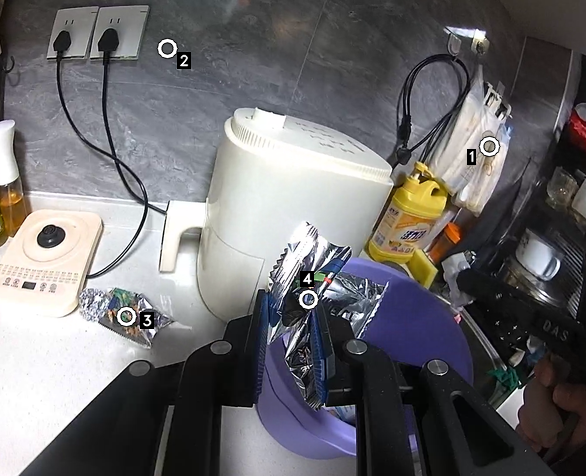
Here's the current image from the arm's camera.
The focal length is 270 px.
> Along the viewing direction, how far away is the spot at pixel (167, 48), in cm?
Around 29 centimetres
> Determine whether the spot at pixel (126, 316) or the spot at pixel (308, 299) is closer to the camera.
The spot at pixel (308, 299)
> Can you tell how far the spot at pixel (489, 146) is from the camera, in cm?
Around 47 centimetres
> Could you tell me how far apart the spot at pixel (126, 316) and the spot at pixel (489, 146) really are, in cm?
Around 74 centimetres
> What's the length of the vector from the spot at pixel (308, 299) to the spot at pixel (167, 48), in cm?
Around 41 centimetres
